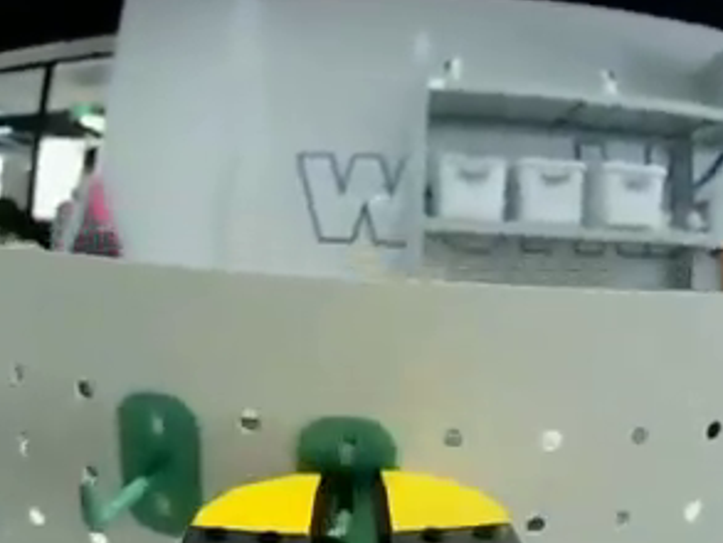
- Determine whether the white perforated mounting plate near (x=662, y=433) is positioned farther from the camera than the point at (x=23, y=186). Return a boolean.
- False
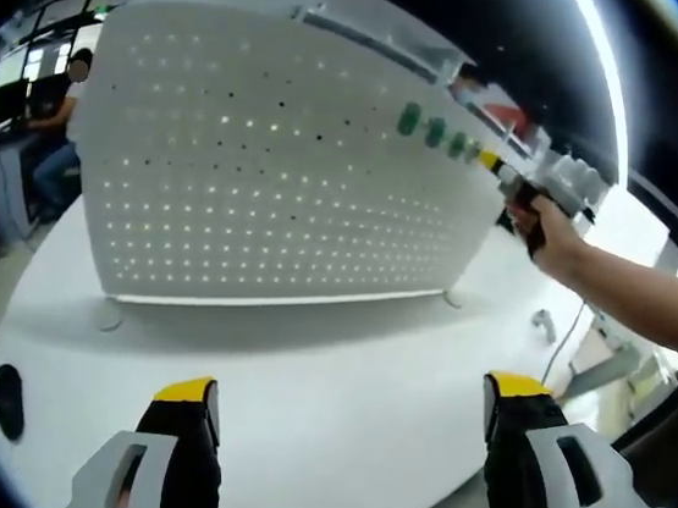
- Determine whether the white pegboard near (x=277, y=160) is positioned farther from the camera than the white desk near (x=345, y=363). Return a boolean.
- False
